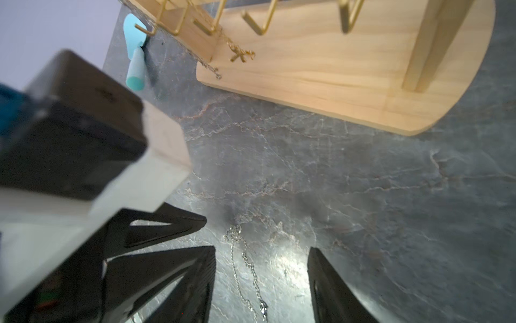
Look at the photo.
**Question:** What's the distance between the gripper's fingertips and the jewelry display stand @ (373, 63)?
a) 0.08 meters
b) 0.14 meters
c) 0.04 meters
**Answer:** b) 0.14 meters

